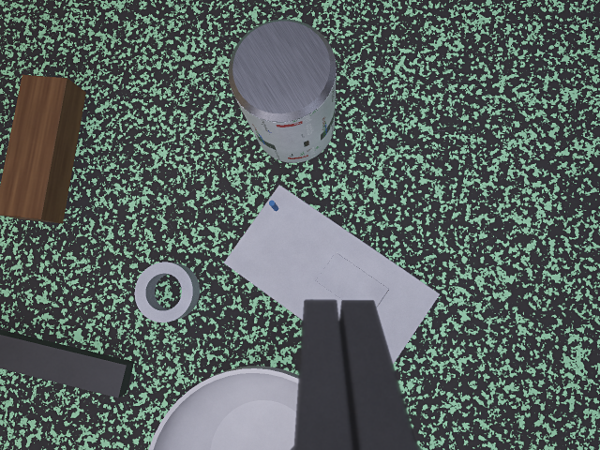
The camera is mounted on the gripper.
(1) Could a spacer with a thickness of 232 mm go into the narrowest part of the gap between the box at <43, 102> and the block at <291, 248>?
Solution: no
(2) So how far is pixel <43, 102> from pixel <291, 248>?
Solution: 260 mm
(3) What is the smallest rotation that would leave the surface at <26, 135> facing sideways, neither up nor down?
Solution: 90 degrees
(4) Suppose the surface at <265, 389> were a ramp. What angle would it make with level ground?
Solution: 33 degrees
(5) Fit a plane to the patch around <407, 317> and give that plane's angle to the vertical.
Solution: 90 degrees
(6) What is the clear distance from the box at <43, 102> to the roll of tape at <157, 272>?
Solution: 99 mm
